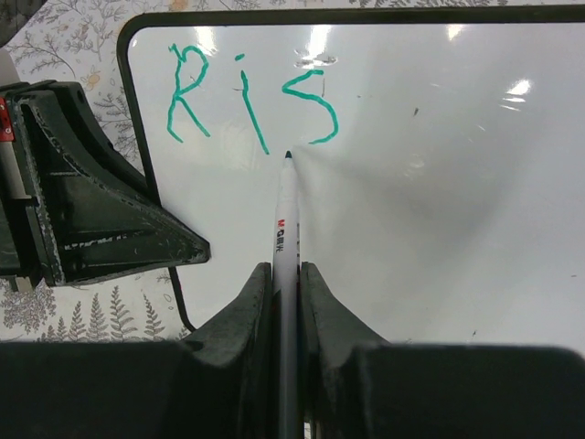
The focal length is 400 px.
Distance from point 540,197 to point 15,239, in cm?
around 24.8 centimetres

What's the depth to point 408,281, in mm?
around 216 millimetres

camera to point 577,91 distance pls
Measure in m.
around 0.157 metres

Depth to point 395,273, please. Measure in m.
around 0.215 metres

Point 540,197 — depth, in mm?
around 177 millimetres

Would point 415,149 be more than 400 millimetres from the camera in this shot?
no

